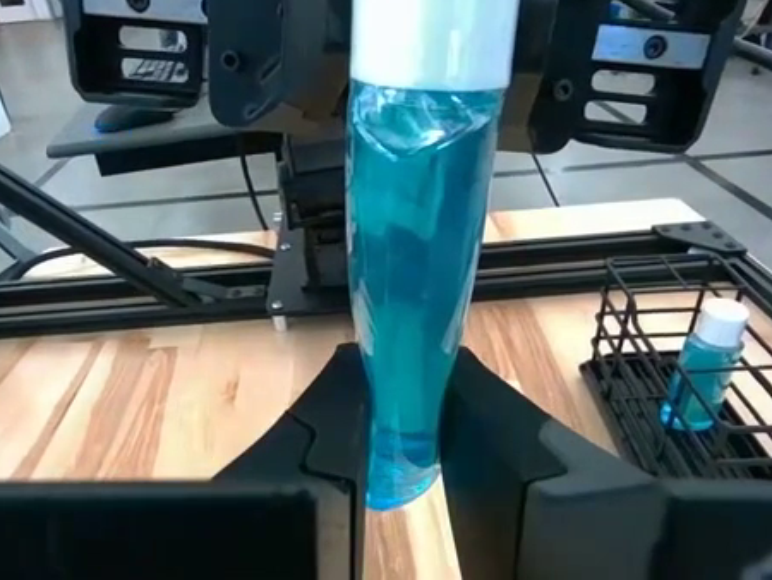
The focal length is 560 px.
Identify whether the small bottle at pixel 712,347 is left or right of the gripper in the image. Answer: Right.
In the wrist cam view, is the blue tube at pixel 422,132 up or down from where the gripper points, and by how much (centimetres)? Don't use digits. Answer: Up five centimetres.
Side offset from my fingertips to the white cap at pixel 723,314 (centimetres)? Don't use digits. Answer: Right twenty centimetres.
